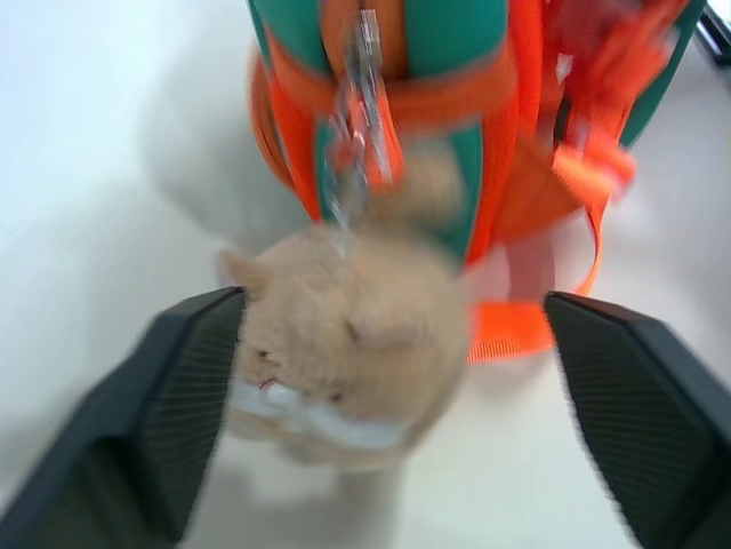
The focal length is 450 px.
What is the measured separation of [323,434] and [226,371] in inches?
1.63

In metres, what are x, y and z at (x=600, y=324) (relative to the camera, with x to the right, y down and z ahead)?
(0.042, 0.009, 0.080)

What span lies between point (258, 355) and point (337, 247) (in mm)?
34

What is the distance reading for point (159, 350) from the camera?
0.07 meters

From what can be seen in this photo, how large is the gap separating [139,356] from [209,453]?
0.97 inches

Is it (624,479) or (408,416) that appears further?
(408,416)

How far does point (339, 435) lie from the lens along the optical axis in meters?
0.12

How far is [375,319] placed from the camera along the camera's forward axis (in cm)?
10.5

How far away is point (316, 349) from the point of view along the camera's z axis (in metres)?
0.11

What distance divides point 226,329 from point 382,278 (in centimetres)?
4.0

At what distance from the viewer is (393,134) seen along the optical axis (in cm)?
11.3

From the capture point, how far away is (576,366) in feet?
0.30

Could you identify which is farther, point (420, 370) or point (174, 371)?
point (420, 370)

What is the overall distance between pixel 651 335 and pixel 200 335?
0.246 feet

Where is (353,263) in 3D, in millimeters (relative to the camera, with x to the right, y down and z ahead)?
(-3, -3, 115)

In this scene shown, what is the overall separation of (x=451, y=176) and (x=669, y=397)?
81 millimetres

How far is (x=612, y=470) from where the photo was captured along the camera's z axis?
7.9cm

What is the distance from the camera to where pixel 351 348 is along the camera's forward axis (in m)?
0.11

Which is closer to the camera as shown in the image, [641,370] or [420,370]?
[641,370]

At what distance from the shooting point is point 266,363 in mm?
112

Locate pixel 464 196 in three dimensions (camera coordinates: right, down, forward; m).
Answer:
(0.030, -0.024, 0.135)
